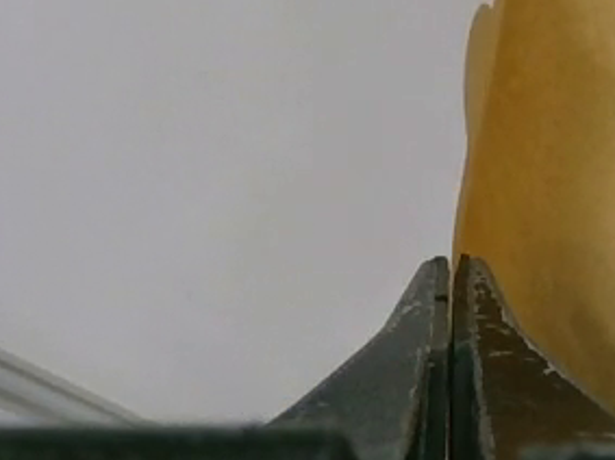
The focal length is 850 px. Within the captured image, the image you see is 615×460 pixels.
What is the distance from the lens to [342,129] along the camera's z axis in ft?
2.27

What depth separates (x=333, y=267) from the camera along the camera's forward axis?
0.78 m

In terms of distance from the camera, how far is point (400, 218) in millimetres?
757

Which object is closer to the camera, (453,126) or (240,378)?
(453,126)

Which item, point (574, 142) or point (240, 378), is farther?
point (240, 378)

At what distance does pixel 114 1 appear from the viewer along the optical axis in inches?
23.79

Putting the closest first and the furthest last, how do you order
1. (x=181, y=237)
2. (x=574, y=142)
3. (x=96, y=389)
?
(x=574, y=142), (x=181, y=237), (x=96, y=389)

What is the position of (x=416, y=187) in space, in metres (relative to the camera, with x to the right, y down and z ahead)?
(0.095, -0.037, 0.740)

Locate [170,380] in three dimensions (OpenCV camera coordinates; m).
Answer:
(-0.121, 0.137, 0.824)

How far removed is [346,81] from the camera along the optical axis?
668 mm

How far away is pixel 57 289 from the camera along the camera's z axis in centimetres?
74.0

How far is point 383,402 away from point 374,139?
0.63m

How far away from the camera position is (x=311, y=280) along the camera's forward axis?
782mm

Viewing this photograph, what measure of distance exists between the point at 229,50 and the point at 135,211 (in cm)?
15.5

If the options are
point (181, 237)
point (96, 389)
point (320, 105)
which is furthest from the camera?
point (96, 389)

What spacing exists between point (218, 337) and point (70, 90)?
0.27 metres

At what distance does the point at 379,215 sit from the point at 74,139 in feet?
0.83

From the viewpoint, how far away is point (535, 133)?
5.84 inches

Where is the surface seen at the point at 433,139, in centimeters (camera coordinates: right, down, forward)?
(10.6, -7.6, 71.3)

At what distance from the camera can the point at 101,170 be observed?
2.234ft

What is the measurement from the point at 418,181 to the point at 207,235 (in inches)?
7.17

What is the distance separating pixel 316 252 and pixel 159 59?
0.733 feet
